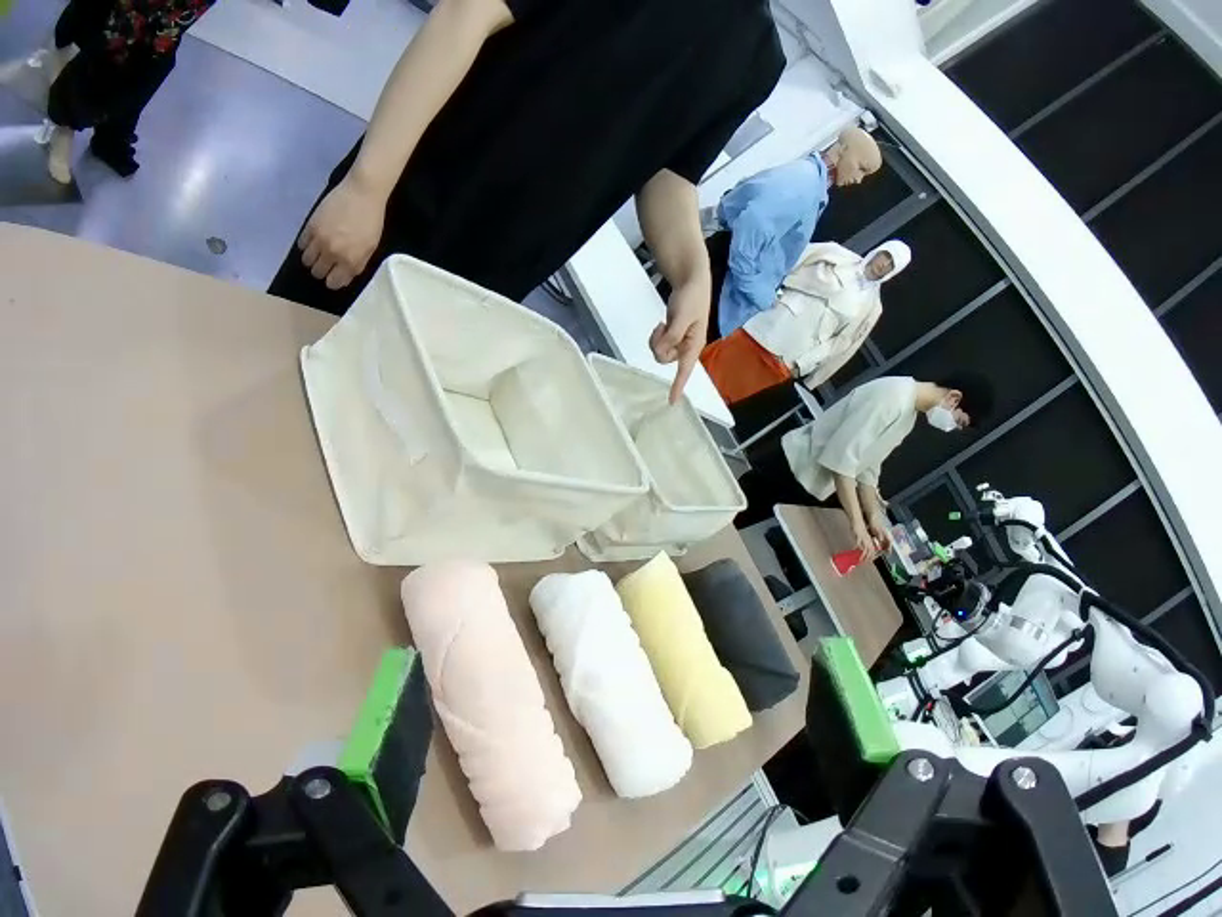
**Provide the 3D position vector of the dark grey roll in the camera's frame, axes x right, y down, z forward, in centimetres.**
(16.9, 20.9, 87.2)

